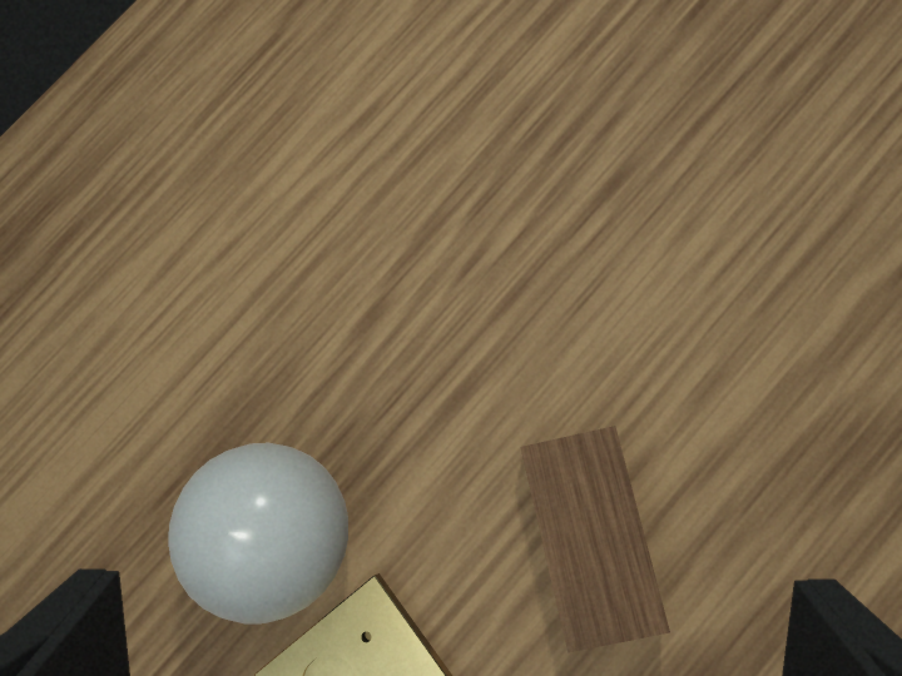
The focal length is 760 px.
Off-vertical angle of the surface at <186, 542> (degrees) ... 61
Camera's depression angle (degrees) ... 74
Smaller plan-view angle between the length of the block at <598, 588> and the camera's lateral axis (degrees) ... 78
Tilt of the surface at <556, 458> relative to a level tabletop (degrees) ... 0
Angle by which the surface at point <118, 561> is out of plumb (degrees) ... 90
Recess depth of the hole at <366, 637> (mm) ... 6
